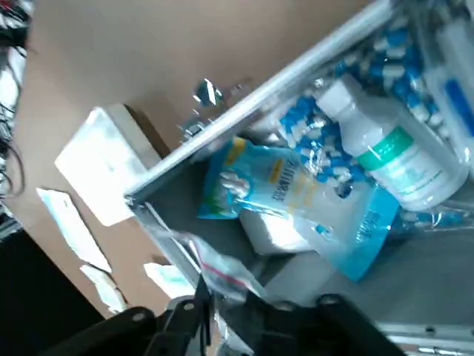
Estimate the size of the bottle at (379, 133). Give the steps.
Real size ≈ 9.9 cm
Edge pixels: (331, 87), (447, 198)
Size in the image = √((447 - 331)² + (198 - 87)²) = 161 px
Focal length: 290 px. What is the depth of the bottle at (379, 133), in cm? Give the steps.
Depth = focal length · real size / size in the image = 290 · 9.9 / 161 = 17.8 cm
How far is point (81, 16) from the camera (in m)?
0.337
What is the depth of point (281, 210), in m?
0.246
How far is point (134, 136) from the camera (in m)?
0.370
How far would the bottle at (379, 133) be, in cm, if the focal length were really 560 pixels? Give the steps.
Depth = focal length · real size / size in the image = 560 · 9.9 / 161 = 34.4 cm
